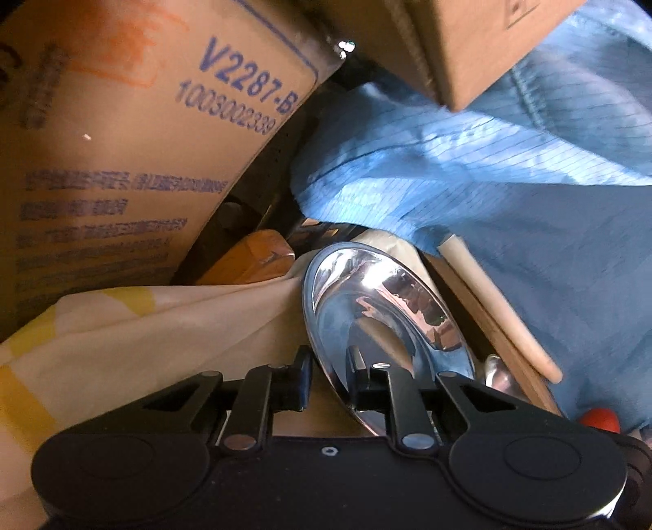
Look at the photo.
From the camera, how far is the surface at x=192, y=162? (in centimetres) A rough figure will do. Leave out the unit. 9
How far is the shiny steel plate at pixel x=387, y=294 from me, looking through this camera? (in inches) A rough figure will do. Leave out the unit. 9
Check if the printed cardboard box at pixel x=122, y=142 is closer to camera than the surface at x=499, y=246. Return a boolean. True
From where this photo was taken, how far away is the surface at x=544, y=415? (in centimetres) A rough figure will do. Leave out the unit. 6
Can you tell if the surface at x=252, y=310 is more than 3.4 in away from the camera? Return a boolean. True
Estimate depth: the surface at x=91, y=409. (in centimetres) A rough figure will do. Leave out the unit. 7
